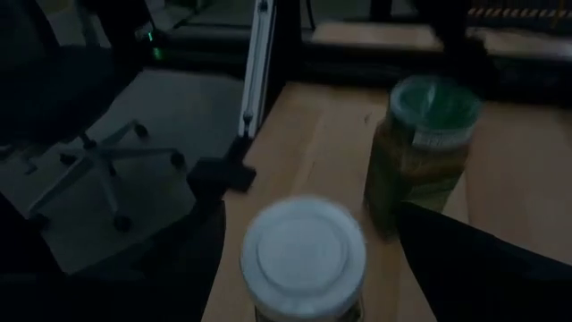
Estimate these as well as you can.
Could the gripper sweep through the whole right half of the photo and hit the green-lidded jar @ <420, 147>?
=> yes
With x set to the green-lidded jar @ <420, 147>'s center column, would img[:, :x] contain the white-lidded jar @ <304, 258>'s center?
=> yes
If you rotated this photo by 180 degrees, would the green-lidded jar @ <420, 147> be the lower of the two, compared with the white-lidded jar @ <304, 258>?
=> yes
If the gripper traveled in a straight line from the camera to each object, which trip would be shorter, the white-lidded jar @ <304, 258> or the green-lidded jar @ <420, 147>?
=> the white-lidded jar
